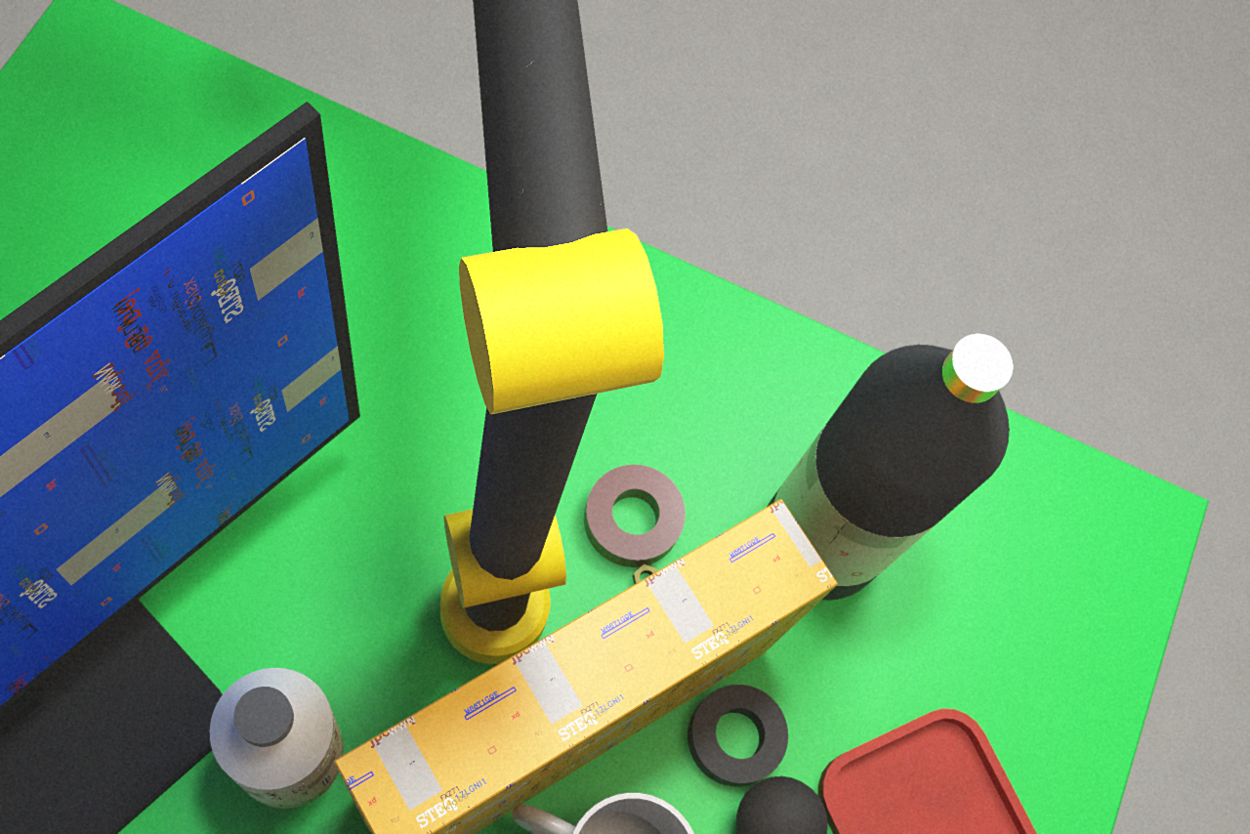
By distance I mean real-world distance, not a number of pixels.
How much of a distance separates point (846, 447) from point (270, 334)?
0.31 metres

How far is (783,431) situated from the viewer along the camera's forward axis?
3.329 ft

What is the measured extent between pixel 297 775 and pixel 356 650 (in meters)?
0.14

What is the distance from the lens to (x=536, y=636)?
2.983 feet

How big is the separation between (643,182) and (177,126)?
0.90m

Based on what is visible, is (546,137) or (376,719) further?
(376,719)

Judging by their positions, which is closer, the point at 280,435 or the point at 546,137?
the point at 546,137

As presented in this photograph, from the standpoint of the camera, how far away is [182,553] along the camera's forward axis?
835mm

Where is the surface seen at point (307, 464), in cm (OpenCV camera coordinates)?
(-21.3, 3.2, 96.3)

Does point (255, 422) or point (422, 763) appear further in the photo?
point (255, 422)

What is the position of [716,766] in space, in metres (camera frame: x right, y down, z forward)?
(0.058, 0.221, 0.906)

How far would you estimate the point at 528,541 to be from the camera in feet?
2.31

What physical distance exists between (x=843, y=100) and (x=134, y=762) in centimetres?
138.8

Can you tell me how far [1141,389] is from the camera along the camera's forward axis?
1.85 metres

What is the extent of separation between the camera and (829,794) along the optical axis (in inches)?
35.96

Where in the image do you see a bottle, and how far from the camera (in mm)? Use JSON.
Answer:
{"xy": [276, 737], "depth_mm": 755}

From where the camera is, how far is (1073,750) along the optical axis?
959 mm

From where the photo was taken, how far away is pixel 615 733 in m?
0.82
